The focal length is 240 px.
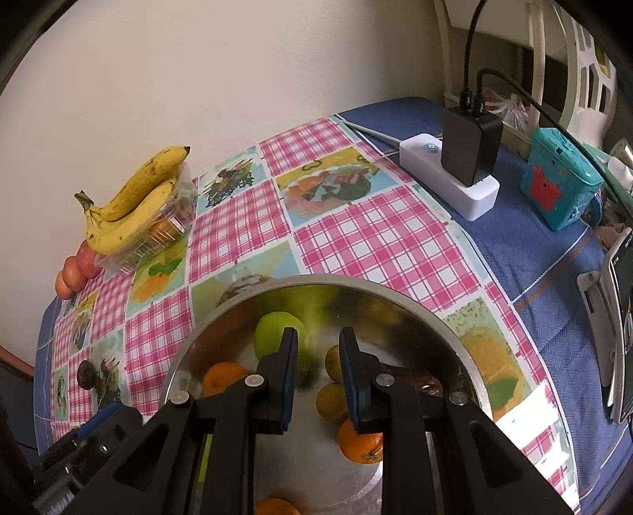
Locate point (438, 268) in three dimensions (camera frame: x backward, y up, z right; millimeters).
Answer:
(-173, 3, 97)

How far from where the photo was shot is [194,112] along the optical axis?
290 mm

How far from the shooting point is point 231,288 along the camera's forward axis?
0.704 feet

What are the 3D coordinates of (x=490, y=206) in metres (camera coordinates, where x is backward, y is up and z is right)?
(-0.186, 0.064, 0.172)

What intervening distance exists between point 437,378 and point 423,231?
0.118m

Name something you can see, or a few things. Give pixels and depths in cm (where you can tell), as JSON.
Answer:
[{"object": "bowl", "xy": [432, 319], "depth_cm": 12.9}, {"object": "white power strip", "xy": [447, 174], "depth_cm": 19.1}, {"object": "green apple", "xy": [272, 335], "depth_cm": 15.3}, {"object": "teal box", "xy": [558, 186]}, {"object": "orange", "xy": [223, 378], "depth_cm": 14.9}]

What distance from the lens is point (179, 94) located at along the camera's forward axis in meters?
0.256

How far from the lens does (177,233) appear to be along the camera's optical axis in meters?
0.286

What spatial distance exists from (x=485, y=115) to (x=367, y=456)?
250 mm

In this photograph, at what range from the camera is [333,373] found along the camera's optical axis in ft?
0.476

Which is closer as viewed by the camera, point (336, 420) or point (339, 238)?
point (336, 420)

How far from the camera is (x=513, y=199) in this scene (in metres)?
0.185

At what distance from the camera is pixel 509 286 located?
0.485 feet

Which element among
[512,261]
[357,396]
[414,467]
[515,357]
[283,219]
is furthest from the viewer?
[283,219]

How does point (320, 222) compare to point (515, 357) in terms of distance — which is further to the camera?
point (320, 222)

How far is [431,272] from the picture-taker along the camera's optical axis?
173mm

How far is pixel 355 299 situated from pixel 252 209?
6.81 inches

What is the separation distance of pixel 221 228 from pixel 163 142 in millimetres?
223
